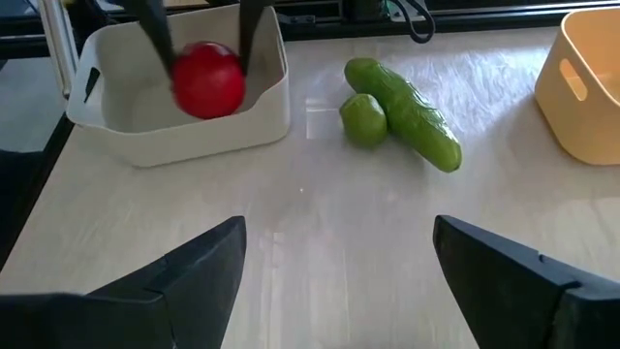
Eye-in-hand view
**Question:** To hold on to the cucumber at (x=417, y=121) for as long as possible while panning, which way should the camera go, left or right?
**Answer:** right

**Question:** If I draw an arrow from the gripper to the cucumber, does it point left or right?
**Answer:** right

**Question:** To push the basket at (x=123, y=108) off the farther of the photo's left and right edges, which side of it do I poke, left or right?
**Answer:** left

